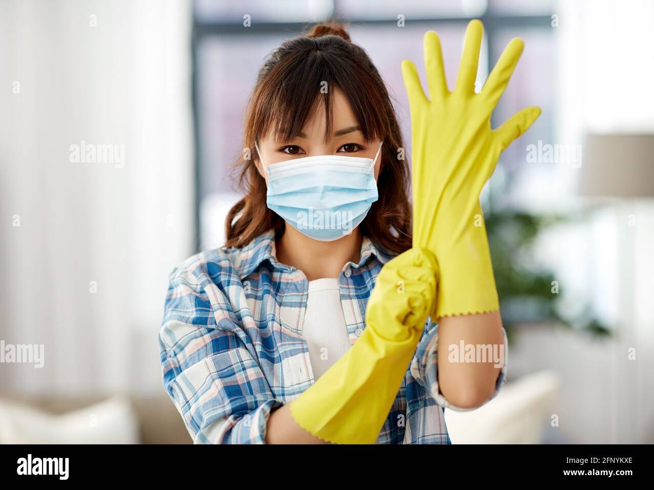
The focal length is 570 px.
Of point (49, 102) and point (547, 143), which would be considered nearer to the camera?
point (49, 102)

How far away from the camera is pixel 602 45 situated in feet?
7.02

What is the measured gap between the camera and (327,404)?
720 mm

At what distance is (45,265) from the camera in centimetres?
195

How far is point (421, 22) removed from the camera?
206cm

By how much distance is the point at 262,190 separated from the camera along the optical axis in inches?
38.1

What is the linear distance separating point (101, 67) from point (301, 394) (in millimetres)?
1683

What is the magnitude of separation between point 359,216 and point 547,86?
1.72m

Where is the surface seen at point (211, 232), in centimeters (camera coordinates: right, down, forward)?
(-38, -4, 191)

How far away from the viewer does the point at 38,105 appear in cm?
193

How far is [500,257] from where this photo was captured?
2206 mm

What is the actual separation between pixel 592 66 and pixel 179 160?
1601 millimetres

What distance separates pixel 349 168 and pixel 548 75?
5.68ft

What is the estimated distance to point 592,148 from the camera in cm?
197

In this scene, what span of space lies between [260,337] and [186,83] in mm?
1563

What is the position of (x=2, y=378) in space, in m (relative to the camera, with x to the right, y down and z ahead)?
(-1.01, 0.42, 1.78)

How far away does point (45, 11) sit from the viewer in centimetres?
194

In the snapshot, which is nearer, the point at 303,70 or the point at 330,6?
the point at 303,70

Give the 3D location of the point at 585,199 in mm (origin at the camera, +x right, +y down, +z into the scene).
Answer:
(915, -162, 2033)

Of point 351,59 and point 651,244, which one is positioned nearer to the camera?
point 351,59
